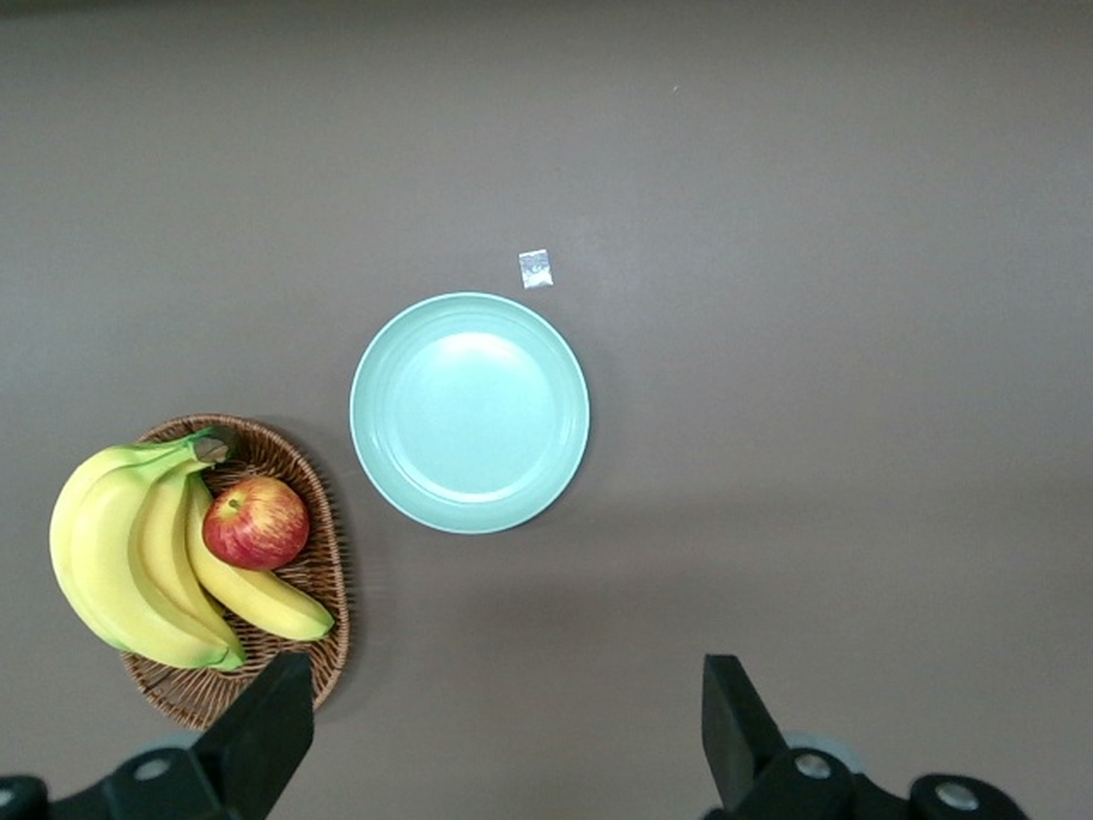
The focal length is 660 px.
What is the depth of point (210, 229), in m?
0.569
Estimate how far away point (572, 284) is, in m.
0.554
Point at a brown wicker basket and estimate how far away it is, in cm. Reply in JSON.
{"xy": [192, 696], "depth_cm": 58.6}
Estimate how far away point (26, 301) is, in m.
0.583
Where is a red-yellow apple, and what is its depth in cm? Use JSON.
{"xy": [257, 528], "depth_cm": 51.3}
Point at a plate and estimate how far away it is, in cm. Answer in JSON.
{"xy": [468, 400], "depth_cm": 55.9}
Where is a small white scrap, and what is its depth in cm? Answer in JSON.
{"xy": [533, 263], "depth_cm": 55.5}
